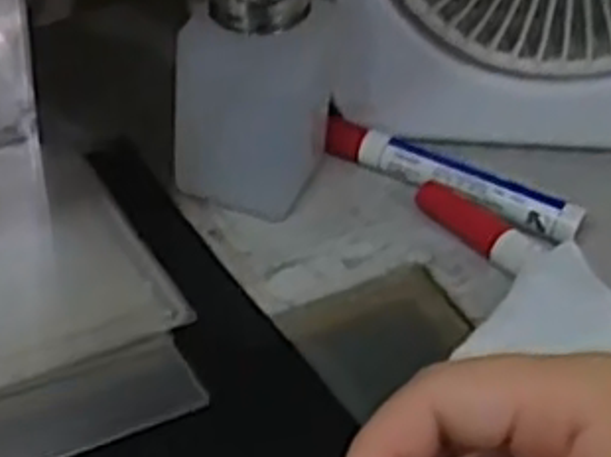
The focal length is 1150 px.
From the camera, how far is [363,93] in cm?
51.5

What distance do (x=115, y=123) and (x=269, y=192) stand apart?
0.097 meters

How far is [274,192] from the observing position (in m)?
0.490

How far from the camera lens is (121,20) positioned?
24.22 inches

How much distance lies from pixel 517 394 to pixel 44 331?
201 millimetres

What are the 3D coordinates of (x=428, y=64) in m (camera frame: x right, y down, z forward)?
(0.052, -0.070, 0.513)

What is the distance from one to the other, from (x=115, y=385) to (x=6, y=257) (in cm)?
7.9

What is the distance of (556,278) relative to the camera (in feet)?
1.399

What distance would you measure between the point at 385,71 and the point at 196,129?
93mm

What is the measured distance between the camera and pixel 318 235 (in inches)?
19.14

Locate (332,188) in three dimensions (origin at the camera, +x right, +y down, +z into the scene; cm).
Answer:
(1.1, -1.7, 51.2)

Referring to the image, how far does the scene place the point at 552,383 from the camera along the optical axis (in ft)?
0.904

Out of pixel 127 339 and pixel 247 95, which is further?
pixel 247 95

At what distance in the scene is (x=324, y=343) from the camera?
435 millimetres

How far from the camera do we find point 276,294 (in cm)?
45.7

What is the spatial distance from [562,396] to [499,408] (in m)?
0.014

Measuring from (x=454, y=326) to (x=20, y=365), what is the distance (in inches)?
6.47

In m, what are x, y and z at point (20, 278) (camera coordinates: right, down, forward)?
(-0.109, 0.019, 0.433)

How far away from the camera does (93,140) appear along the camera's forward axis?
52.3cm
